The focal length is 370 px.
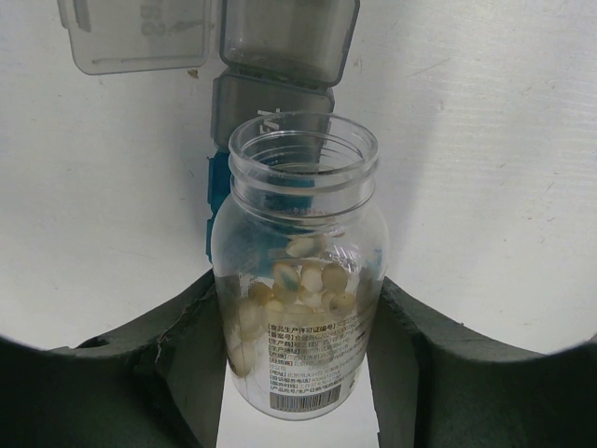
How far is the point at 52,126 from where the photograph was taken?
15.3 cm

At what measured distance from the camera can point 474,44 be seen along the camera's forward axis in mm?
124

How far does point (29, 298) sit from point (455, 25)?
0.273 metres

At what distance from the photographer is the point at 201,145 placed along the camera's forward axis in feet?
0.506

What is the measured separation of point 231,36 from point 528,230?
0.156 m

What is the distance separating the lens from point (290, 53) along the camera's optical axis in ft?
0.367

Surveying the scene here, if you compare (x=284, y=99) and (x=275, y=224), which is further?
(x=284, y=99)

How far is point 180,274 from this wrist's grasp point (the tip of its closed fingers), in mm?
88

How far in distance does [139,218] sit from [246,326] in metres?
0.109

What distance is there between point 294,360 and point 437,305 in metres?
0.135

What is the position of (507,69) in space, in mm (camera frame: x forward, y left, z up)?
(128, -74, 56)

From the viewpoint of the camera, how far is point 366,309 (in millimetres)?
103

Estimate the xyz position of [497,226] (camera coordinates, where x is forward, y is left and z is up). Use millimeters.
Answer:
(172, -94, 1)

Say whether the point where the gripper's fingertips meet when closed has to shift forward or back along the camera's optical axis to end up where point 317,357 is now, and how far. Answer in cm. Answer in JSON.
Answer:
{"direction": "back", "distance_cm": 4.7}

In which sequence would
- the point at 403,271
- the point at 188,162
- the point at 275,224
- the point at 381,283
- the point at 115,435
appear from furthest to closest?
the point at 403,271 → the point at 188,162 → the point at 381,283 → the point at 275,224 → the point at 115,435

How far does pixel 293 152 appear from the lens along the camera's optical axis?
0.107 meters

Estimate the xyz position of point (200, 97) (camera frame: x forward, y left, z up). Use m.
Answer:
(0.141, 0.038, 0.050)

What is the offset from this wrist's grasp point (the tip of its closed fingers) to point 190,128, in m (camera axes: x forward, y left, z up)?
(0.000, 0.044, 0.059)

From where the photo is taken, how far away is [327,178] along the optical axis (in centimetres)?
7.9

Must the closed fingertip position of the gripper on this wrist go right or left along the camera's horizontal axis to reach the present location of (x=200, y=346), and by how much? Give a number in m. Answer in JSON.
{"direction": "left", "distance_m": 0.026}

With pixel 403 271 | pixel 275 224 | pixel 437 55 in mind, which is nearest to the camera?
pixel 275 224

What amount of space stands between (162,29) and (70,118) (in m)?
0.080

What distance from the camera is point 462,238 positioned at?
0.583 ft

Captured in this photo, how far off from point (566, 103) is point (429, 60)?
5.5cm

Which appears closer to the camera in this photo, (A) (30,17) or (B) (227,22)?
(B) (227,22)

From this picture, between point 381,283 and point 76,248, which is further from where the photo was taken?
point 76,248

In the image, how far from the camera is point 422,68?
13.0cm
